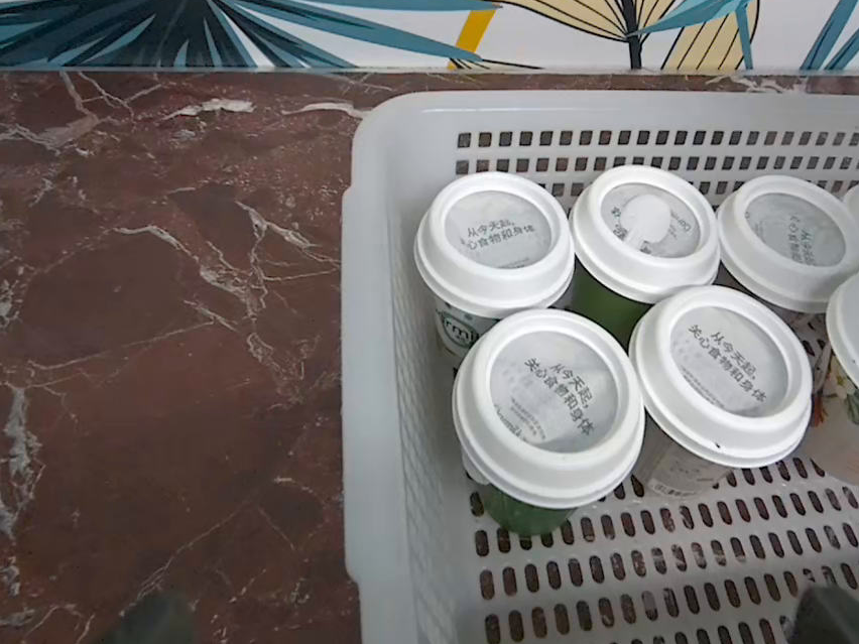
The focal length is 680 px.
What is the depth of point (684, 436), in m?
0.258
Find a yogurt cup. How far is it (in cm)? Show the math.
Position in the image: (495, 242)
Endpoints: (429, 290), (558, 206)
Size in the image = √((558 - 429)² + (290 - 206)²) = 154 px
Physical size ≈ 7.1 cm
Depth = focal length · physical size / size in the image = 680 · 7.1 / 154 = 31.4 cm
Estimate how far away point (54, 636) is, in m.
0.254
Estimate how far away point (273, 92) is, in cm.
48.0
